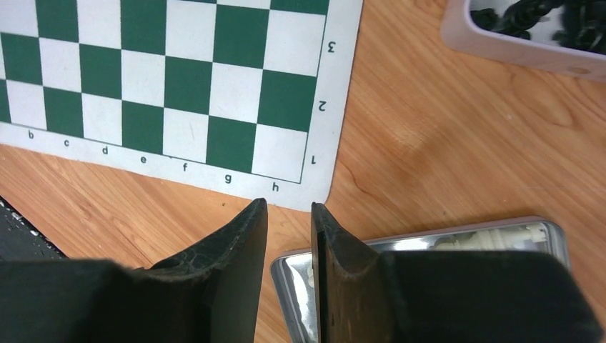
Q1. hand lined up w/ the board at pixel 186,92 to within 1 inch? Write 1 for yes and 0 for no.
A1. 0

Q2. my fingertips and the shallow metal tray at pixel 531,234, less than 3 inches apart? Write 1 for yes and 0 for no.
A2. 0

Q3. What's the distance from my viewpoint to the board at pixel 186,92?
A3. 9 inches.

